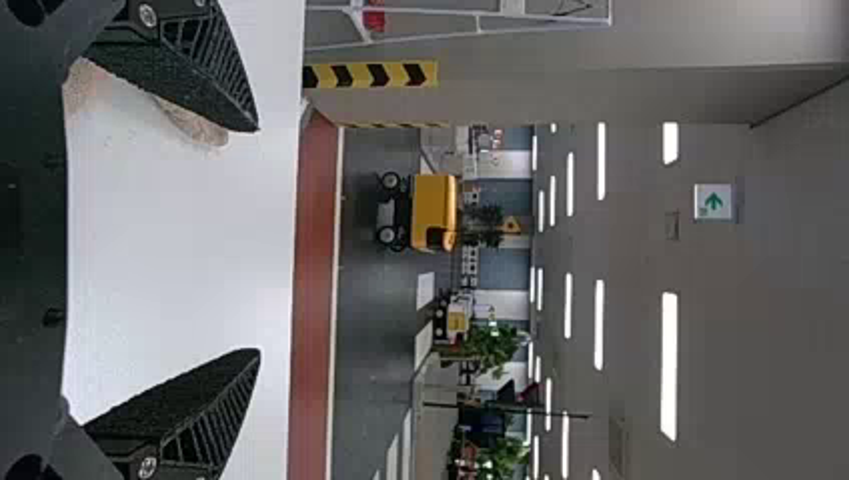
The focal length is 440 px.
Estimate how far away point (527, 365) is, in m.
10.619
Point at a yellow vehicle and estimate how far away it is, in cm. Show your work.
Location: (417, 203)
Edge pixels: (416, 249), (419, 175)
Apparent size = √((419 − 416)² + (249 − 175)²) = 74 px
True size ≈ 72.0 cm
Depth = focal length × true size / apparent size = 440 × 72.0 / 74 = 428.1 cm
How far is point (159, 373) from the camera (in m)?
0.372
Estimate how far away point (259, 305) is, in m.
0.525
